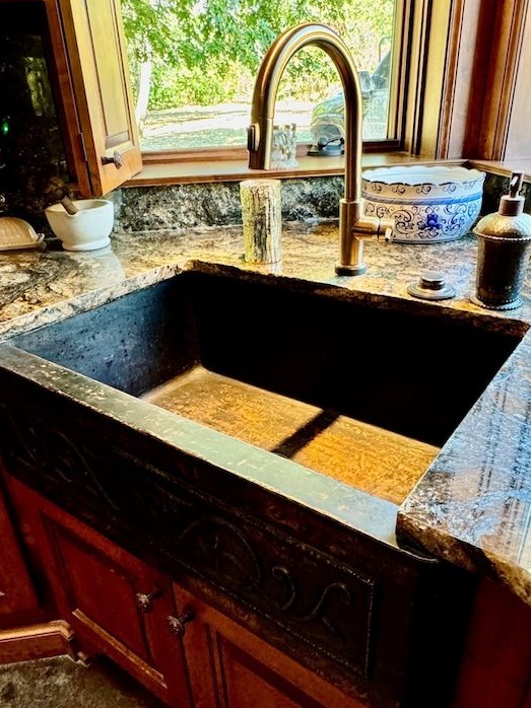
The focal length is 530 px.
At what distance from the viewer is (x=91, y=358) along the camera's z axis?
40.6 inches

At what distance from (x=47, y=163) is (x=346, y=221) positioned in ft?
2.60

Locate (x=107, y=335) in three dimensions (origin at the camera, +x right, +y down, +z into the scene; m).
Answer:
(-0.31, -0.04, 1.05)

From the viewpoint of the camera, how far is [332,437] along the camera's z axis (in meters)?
1.02

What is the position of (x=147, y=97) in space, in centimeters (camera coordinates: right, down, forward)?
(-31, -68, 144)

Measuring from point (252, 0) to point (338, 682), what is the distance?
1.50 m

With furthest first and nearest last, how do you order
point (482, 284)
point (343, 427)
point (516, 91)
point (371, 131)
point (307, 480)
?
1. point (371, 131)
2. point (516, 91)
3. point (343, 427)
4. point (482, 284)
5. point (307, 480)

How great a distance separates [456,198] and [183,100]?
0.80 metres

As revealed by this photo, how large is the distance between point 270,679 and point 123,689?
691mm

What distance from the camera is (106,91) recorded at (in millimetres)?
1090

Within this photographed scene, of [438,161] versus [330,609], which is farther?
[438,161]

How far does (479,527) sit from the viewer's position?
0.44 metres

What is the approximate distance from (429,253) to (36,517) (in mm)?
967

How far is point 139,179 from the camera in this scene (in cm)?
131

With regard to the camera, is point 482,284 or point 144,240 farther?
point 144,240

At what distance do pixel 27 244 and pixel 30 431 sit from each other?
22.9 inches

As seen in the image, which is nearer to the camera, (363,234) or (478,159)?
(363,234)

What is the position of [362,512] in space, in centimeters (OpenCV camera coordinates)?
(9, 15, 49)

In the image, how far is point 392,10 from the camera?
1.39 m

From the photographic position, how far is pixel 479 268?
0.86m

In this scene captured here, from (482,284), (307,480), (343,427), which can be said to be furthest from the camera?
(343,427)

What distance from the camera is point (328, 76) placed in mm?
1443

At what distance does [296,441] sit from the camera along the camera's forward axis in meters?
1.00
